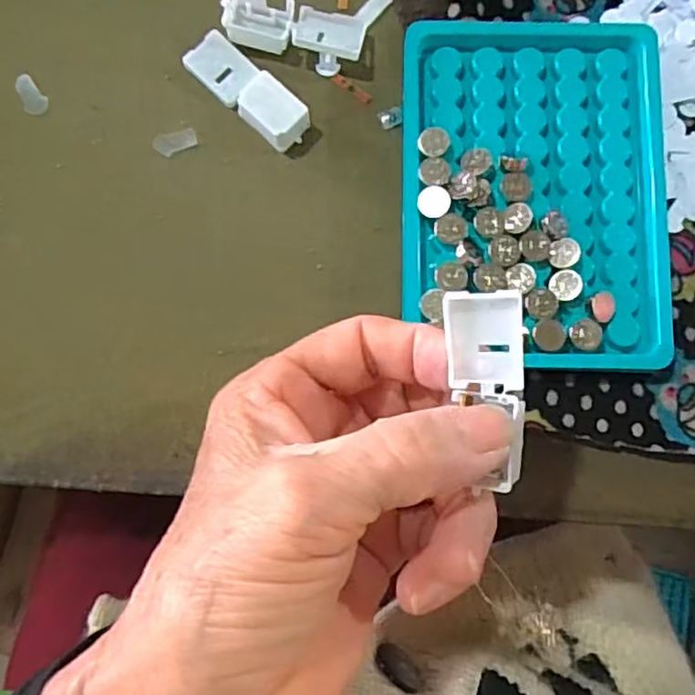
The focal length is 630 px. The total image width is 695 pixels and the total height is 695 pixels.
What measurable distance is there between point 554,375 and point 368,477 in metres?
0.118

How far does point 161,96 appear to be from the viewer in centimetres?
25.3

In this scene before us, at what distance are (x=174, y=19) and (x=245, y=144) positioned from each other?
2.49 inches

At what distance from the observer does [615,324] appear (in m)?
0.230

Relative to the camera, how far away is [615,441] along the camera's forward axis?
0.764 feet

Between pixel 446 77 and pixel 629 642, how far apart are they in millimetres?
283

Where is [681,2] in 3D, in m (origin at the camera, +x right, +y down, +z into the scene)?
(0.132, -0.136, 0.250)

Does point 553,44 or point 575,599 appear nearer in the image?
point 553,44

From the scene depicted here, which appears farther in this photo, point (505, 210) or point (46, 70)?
point (46, 70)

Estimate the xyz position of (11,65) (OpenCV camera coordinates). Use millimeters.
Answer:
(-137, -115, 258)

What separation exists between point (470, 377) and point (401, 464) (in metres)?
0.036

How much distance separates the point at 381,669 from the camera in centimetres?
24.0

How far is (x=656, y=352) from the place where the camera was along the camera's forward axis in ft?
0.742

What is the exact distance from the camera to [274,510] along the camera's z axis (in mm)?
143

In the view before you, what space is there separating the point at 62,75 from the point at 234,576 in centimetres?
21.9

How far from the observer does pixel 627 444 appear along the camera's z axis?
233 millimetres

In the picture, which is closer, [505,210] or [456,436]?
[456,436]

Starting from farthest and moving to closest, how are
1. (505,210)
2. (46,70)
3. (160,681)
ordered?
(46,70) → (505,210) → (160,681)

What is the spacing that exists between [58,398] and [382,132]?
16.2cm

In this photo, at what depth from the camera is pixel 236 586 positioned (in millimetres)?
141

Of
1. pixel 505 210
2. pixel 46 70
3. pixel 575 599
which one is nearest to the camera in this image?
pixel 505 210

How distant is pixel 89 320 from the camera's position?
244 millimetres

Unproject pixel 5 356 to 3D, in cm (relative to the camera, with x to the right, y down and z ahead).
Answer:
(-13.1, 0.3, 24.2)
